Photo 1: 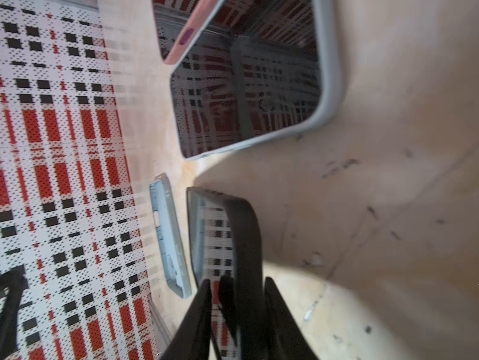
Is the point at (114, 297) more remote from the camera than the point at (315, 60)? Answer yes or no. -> Yes.
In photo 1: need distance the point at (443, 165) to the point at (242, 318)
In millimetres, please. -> Around 79 mm.
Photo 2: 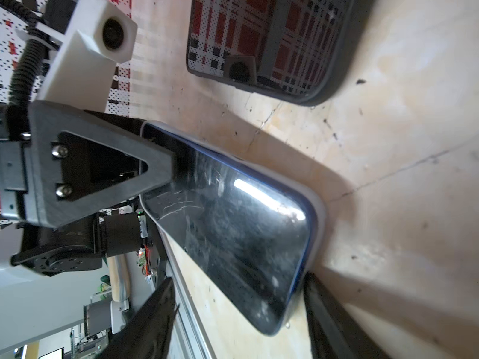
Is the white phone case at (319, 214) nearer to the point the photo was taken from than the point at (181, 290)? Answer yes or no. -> Yes.
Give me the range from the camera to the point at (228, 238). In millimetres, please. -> Around 108 mm.
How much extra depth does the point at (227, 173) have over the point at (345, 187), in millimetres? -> Around 23 mm.
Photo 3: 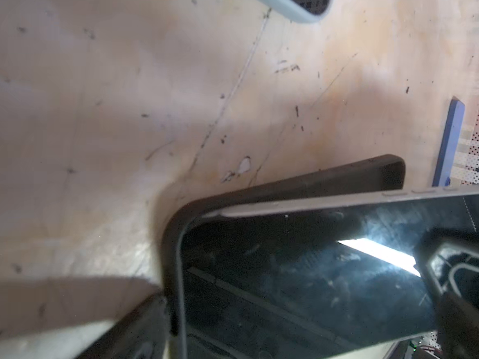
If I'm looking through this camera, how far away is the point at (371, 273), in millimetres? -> Around 114 mm.
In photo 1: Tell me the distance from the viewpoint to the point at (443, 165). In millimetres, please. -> Around 60 mm.
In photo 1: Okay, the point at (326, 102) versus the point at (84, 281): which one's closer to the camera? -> The point at (326, 102).
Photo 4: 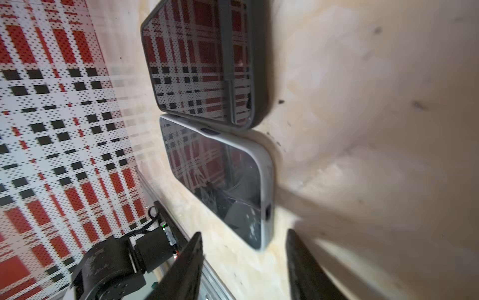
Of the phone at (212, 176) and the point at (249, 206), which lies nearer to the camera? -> The point at (249, 206).
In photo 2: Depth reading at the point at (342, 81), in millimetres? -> Around 77 mm.
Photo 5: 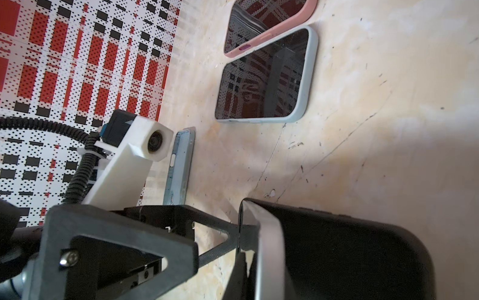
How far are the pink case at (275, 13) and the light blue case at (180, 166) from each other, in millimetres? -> Around 252 mm.
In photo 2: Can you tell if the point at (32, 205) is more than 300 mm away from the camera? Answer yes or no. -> No.
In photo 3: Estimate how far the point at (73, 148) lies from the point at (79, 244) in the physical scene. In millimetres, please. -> Around 25 mm.
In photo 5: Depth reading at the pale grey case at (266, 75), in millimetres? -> Around 191 mm.
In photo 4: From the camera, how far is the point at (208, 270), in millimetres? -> Around 248 mm.
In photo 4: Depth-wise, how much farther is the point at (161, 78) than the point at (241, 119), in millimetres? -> Around 62 mm.
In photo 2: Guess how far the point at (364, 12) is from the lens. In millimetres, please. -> Around 67 mm.
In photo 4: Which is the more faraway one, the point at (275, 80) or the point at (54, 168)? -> The point at (54, 168).
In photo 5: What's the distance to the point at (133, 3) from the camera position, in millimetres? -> Around 588 mm.
